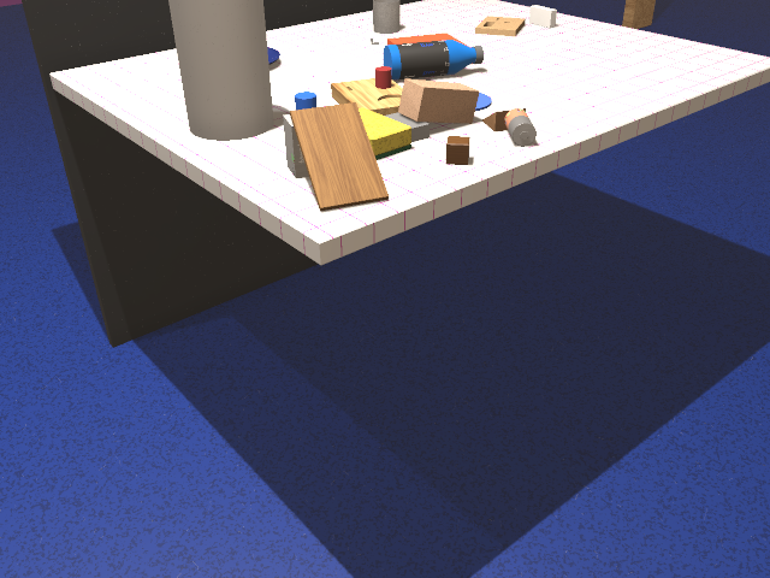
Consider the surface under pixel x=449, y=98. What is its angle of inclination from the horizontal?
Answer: 90 degrees
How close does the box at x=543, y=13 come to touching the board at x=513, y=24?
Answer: 0.7in
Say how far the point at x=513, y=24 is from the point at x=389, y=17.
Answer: 10.1in
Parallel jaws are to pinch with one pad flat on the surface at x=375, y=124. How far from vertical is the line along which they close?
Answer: 0 degrees
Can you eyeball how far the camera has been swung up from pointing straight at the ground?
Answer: 58 degrees
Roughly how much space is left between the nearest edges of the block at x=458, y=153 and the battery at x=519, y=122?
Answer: 2.7in
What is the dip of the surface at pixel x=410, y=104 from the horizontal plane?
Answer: 77 degrees
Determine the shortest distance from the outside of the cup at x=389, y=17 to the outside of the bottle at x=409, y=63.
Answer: 10.8in
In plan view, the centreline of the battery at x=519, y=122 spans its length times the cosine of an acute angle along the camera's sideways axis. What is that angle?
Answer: 88 degrees
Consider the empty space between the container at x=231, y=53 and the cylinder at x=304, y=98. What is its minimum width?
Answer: 1.6in
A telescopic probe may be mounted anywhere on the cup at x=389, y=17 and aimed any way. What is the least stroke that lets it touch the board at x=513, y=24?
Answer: 6.2in
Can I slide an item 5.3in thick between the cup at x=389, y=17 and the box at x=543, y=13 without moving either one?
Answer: yes
